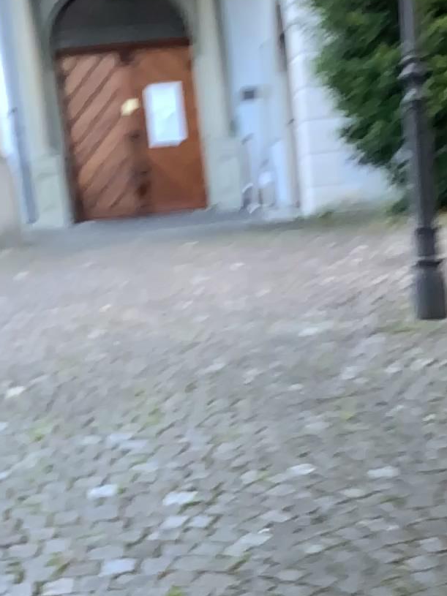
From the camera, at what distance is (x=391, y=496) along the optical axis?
3.44 meters

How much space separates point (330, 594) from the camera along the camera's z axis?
2.82 meters

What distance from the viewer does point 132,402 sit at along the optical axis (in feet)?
15.7

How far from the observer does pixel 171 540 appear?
129 inches

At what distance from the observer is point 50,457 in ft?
13.6
